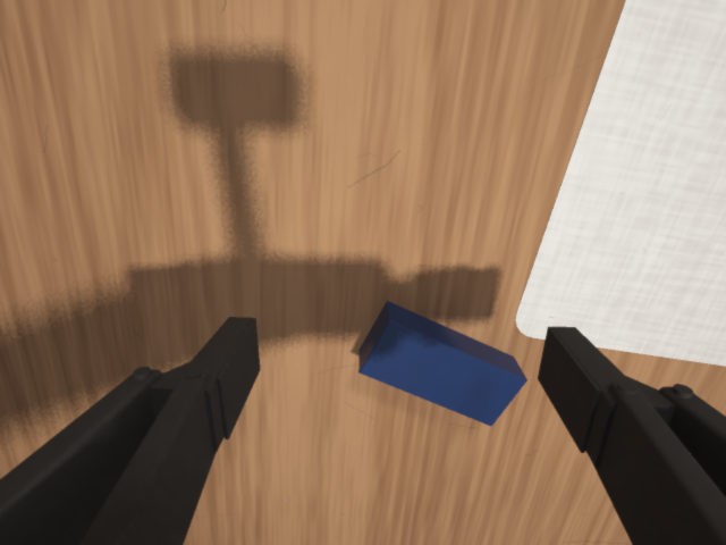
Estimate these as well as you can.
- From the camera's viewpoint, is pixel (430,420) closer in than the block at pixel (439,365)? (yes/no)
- No.
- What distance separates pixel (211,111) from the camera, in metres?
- 0.188 m, roughly.
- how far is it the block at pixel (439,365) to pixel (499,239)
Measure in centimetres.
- About 7.1 cm.
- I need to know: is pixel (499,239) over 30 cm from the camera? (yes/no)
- No.
